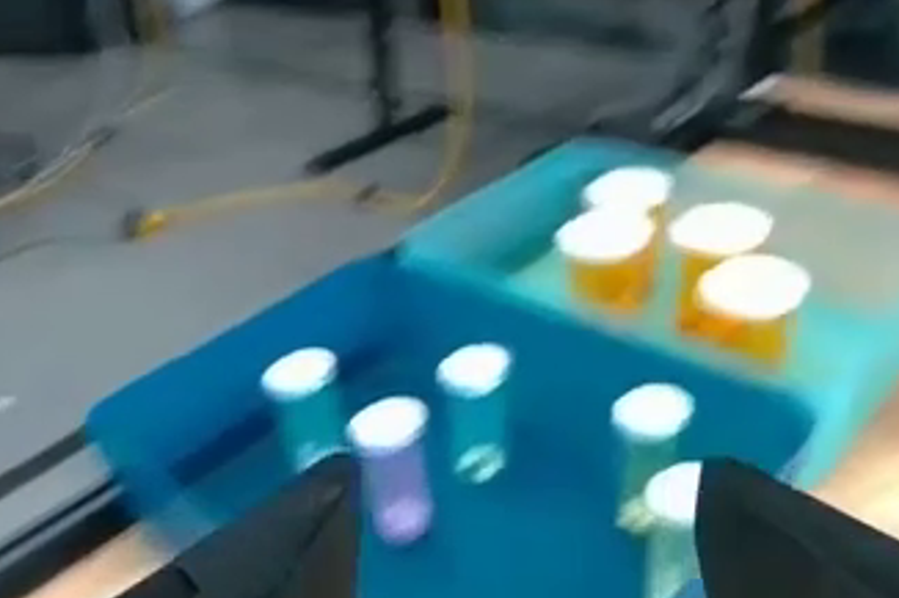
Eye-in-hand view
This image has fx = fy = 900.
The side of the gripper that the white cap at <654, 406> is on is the right.
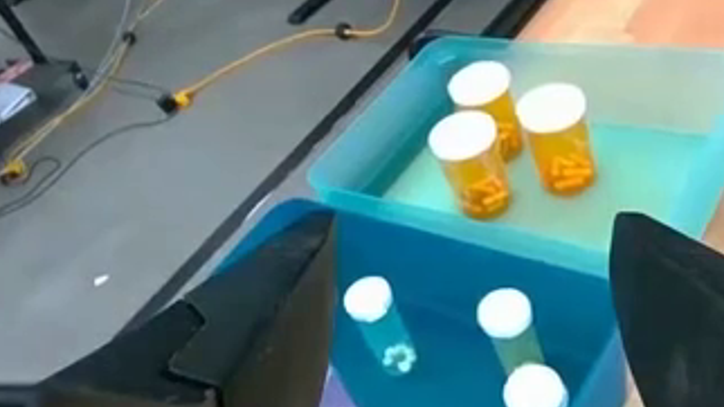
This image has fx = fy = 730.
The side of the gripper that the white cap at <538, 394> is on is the right.
